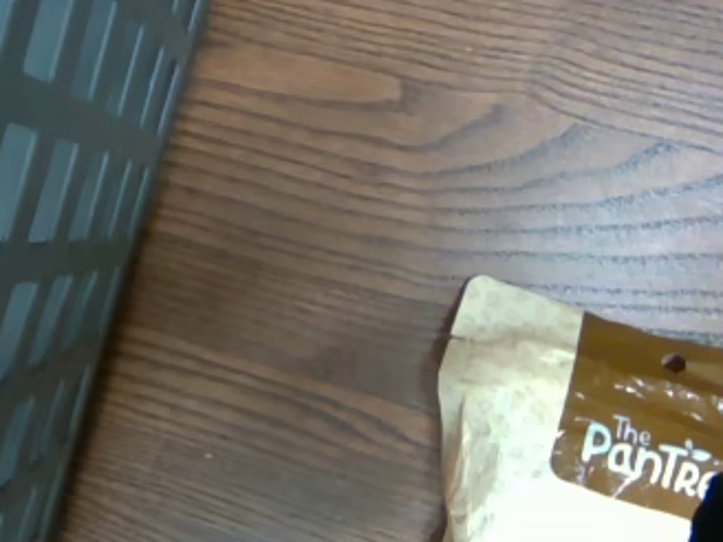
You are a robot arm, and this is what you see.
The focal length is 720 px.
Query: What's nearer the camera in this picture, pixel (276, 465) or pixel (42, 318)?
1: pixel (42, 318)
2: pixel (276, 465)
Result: 1
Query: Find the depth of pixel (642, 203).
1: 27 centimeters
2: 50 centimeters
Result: 1
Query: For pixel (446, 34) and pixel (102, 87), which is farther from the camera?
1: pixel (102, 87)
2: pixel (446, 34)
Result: 2
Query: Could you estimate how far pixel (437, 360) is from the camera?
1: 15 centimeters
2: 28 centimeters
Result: 2
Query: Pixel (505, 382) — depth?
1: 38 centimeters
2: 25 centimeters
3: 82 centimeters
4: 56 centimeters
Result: 2
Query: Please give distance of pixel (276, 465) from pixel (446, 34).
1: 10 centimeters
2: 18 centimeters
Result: 2
